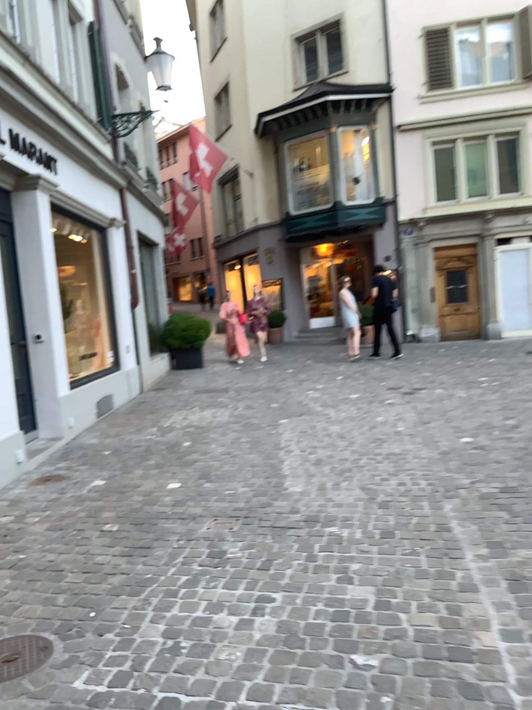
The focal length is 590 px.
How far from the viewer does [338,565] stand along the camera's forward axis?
290 centimetres

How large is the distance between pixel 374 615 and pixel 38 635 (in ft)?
4.55

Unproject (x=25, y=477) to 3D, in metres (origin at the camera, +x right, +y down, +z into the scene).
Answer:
(-1.91, 1.03, 4.74)

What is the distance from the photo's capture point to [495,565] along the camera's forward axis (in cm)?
282

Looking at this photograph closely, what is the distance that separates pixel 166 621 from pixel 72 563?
853mm

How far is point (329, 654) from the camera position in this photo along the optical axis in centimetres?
220

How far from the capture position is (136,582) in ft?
9.37

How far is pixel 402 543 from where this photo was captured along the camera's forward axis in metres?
3.11

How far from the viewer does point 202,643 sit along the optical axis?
7.63 ft

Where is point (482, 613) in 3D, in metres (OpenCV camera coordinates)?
(0.89, 1.08, 2.43)

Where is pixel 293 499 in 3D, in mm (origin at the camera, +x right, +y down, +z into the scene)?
(188, 986, 3863)

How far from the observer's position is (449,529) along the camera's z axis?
3.24 m

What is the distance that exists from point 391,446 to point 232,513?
1780mm

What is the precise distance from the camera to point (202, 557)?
3082 millimetres

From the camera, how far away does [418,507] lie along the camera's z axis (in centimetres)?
358
